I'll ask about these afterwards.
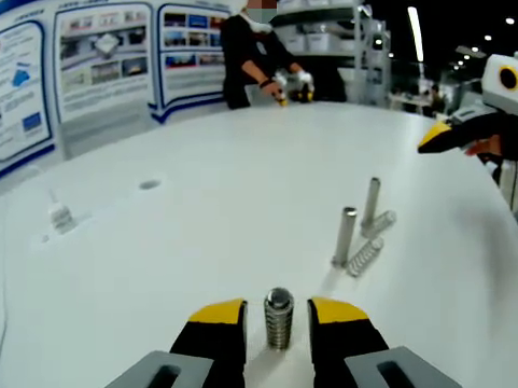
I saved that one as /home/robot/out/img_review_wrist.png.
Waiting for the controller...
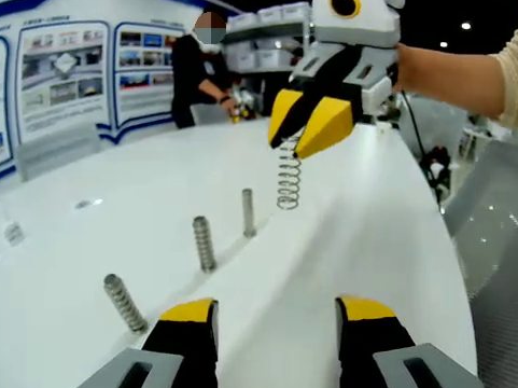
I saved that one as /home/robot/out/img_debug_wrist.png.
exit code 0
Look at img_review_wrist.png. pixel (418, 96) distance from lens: 376.4 centimetres.
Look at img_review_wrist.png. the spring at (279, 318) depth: 10.5 centimetres.
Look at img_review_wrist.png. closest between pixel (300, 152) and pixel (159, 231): Pixel (159, 231).
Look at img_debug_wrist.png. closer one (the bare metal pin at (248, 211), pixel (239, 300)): Pixel (239, 300).
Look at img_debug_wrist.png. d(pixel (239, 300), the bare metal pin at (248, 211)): 10.5 centimetres.
